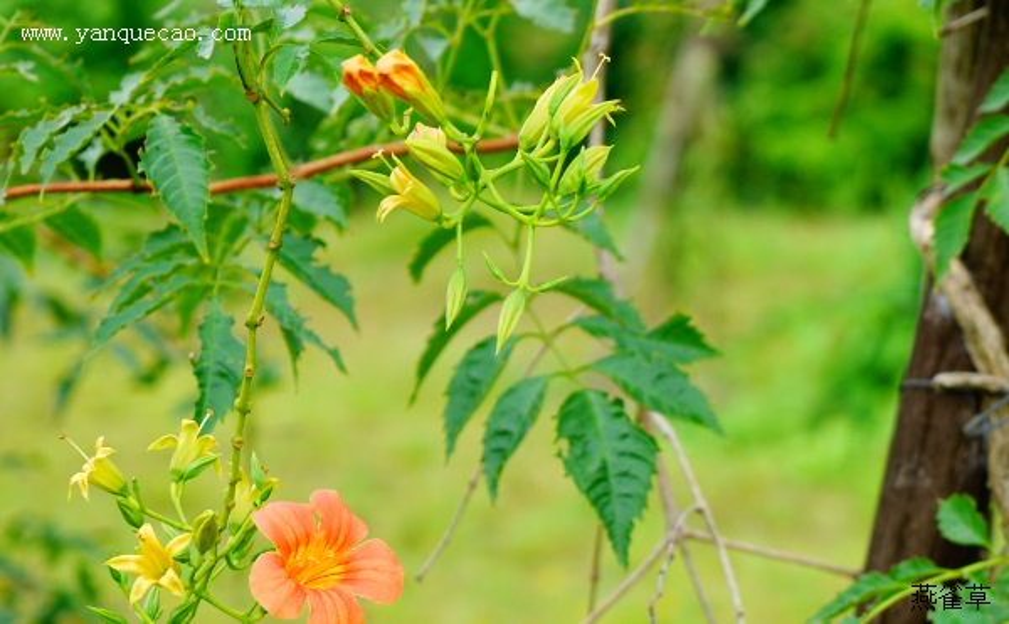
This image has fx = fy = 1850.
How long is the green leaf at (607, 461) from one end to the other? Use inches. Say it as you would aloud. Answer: Three inches
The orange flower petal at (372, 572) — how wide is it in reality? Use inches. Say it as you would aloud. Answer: One inch
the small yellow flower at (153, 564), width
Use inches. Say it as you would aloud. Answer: One inch
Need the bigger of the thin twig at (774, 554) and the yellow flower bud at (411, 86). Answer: The thin twig
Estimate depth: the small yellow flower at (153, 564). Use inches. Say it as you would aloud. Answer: Twenty-five inches
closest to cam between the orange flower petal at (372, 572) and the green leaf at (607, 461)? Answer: The orange flower petal
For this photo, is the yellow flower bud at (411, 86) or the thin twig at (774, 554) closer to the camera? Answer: The yellow flower bud
